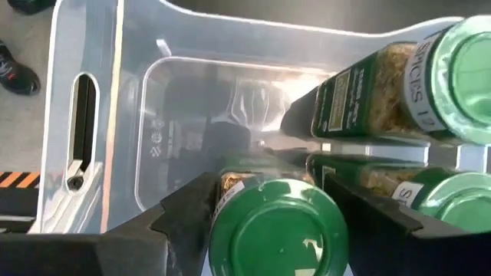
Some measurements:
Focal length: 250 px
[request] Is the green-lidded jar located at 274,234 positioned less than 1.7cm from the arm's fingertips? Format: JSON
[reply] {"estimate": false}
